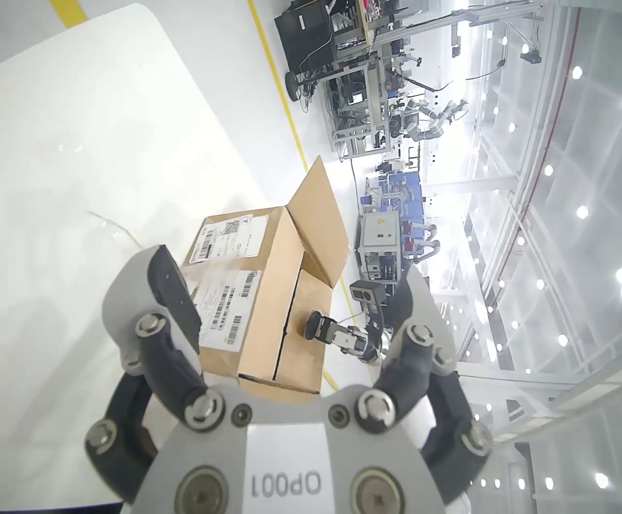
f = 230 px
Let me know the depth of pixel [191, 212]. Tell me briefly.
Around 39.2 centimeters.
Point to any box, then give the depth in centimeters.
[252, 296], 28.1 centimeters
